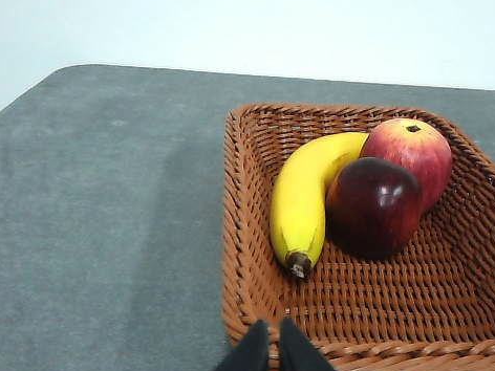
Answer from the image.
closer: the banana at (304, 202) or the wicker basket at (245, 239) ... the wicker basket
est. distance the banana at (304, 202) to the dark maroon fruit at (373, 204) ... 4 centimeters
the dark maroon fruit at (373, 204)_width ... 6 centimeters
